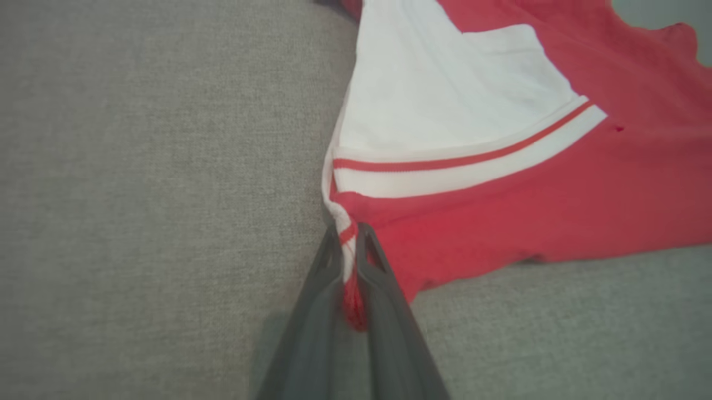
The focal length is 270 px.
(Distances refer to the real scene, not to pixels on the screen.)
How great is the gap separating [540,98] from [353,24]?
12.0 centimetres

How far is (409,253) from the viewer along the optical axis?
0.342 feet

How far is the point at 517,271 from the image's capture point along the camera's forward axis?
0.370ft

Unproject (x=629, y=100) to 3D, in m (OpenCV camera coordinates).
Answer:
(0.182, -0.062, 0.171)

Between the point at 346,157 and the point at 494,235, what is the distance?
70mm

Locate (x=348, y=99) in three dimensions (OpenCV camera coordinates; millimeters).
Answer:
(-3, -45, 131)

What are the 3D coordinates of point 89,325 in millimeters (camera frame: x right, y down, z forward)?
(-81, 41, 79)

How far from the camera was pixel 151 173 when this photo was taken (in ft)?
0.34

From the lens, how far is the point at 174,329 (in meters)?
0.08

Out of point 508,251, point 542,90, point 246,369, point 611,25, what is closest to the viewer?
point 246,369

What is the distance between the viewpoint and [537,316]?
0.11 m

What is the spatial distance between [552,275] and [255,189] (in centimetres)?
13.0

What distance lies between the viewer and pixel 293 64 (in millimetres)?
142

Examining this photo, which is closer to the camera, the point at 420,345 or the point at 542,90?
the point at 420,345

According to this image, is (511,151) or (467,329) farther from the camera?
(511,151)

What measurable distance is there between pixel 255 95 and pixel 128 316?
99mm

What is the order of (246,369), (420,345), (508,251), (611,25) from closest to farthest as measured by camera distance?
(420,345) < (246,369) < (508,251) < (611,25)

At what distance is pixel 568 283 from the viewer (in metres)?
0.12

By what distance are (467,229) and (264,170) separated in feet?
0.29

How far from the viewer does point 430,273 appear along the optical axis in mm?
101

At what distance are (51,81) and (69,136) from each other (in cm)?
3.8

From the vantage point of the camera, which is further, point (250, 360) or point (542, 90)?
point (542, 90)

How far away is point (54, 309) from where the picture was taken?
79 mm
